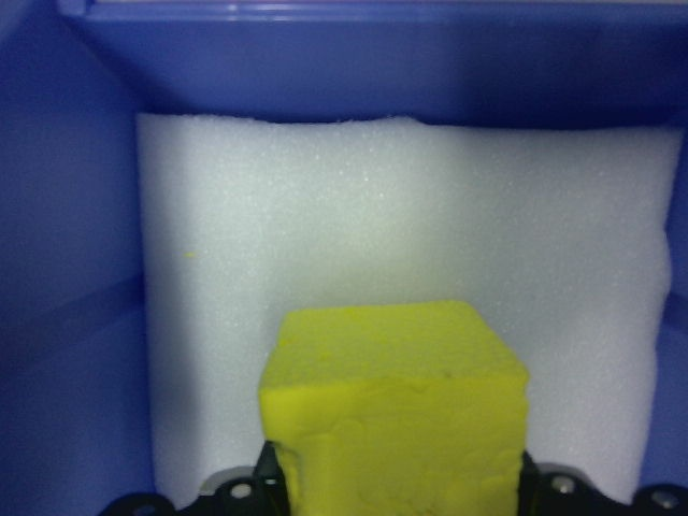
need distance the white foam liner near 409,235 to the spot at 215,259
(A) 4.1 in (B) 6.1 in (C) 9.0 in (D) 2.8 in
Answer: (D)
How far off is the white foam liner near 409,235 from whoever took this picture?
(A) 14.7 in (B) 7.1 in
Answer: (B)
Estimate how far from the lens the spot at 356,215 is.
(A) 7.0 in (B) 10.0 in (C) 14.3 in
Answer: (A)
